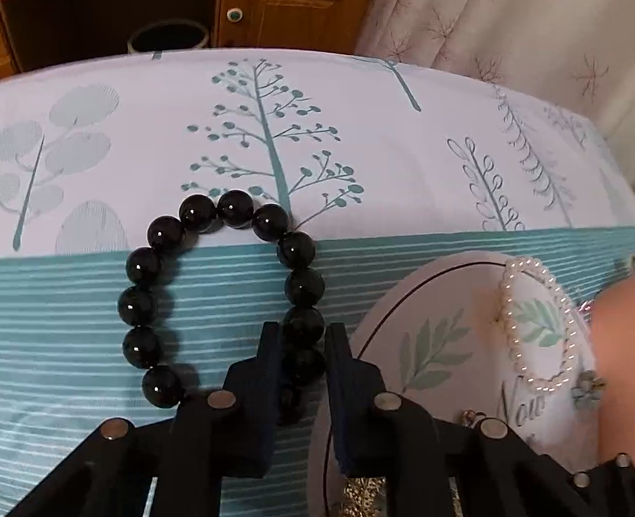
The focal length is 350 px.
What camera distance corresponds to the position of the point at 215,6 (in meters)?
0.580

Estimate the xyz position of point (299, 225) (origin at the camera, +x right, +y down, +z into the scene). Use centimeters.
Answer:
(-0.8, -1.5, 15.5)

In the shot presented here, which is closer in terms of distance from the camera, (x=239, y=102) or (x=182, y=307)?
(x=182, y=307)

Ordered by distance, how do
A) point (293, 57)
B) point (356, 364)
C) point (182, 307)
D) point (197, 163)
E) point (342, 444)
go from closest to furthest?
point (342, 444) < point (356, 364) < point (182, 307) < point (197, 163) < point (293, 57)

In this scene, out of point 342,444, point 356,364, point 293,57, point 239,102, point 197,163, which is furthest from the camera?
point 293,57

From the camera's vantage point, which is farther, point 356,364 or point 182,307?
point 182,307

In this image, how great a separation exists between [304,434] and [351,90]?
0.632 ft

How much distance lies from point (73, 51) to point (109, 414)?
1165 mm

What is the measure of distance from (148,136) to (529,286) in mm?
225

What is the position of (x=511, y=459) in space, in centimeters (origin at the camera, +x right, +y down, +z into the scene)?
(4.2, 4.3, 5.7)

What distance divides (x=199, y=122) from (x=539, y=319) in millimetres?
218

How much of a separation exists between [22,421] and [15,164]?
12.9cm

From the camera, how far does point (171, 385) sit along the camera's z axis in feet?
0.352

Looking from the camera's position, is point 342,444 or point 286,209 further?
point 286,209

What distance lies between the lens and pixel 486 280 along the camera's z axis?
17.0 cm

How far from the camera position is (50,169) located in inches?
5.23

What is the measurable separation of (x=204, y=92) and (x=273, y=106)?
0.041m

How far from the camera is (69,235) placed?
125mm

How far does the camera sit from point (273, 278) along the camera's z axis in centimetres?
14.2

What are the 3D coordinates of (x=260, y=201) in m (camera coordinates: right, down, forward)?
(-0.025, -0.025, 0.154)

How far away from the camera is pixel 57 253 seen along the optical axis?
0.120 m

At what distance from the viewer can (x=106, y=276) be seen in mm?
123

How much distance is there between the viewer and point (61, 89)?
15.2 centimetres
